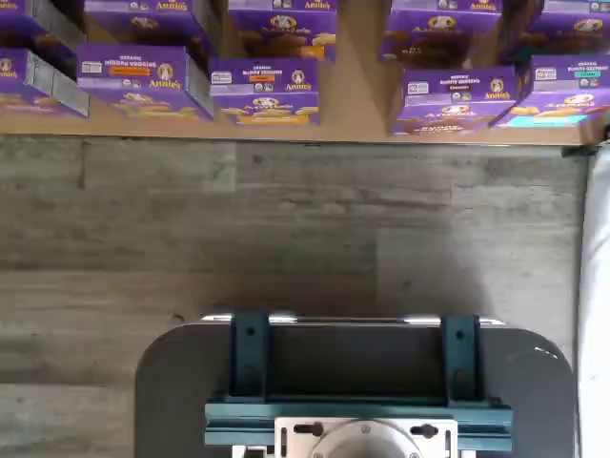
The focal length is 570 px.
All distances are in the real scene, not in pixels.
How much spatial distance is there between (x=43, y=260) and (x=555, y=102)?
0.846 m

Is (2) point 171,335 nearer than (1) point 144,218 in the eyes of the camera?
Yes

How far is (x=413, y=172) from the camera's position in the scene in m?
0.974

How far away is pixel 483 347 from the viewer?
0.656 m

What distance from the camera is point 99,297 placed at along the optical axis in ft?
3.269

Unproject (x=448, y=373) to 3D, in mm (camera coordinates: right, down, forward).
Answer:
(149, 148, 636)

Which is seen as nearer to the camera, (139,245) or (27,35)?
(27,35)

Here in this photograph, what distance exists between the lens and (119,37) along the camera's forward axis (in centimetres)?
80.1

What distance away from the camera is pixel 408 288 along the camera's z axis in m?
0.978

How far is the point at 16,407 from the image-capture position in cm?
100.7

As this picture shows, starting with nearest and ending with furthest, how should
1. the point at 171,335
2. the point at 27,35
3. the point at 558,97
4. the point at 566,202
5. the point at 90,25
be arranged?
the point at 171,335, the point at 558,97, the point at 27,35, the point at 90,25, the point at 566,202

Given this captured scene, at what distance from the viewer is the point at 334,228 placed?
3.220ft

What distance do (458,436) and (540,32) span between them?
511 mm

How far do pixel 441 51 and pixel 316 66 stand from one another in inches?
8.93

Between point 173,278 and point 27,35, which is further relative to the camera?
point 173,278

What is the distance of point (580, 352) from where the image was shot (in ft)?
3.136

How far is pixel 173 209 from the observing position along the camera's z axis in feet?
3.252

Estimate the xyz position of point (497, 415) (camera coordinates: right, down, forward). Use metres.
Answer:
(0.192, 0.183, 0.603)

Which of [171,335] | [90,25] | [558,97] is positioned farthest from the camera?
[90,25]

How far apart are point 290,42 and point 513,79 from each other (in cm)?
30.8

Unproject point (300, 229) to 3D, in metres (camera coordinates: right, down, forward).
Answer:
(-0.021, -0.017, 0.983)

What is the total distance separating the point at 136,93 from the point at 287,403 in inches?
17.00

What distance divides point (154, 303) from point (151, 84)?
0.415 m
